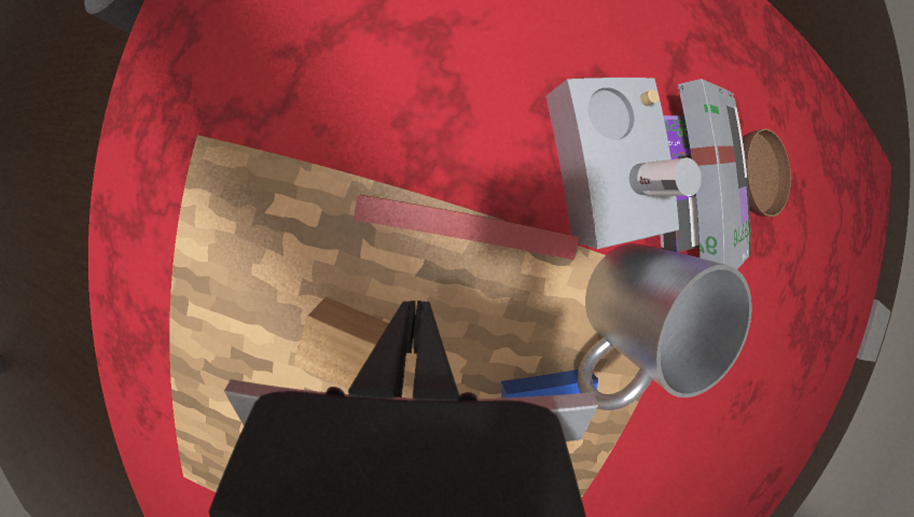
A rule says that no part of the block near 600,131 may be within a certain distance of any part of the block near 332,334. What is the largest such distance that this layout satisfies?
about 13.0 cm
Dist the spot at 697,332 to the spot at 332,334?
about 23.4 cm
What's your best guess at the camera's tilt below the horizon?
about 79 deg
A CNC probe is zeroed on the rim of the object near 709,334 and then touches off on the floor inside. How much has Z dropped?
about 8.2 cm
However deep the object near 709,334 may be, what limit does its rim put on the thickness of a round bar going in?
about 7.2 cm
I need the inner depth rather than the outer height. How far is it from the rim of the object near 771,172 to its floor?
about 1.4 cm
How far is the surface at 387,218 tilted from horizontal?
about 0 deg
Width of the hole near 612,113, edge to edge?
about 3.3 cm
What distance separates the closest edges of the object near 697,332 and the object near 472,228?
about 2.8 cm
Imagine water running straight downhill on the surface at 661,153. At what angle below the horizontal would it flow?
about 0 deg
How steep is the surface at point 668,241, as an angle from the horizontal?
about 90 deg
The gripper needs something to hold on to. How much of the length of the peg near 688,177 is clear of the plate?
about 4.3 cm
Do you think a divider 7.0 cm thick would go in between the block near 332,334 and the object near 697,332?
yes
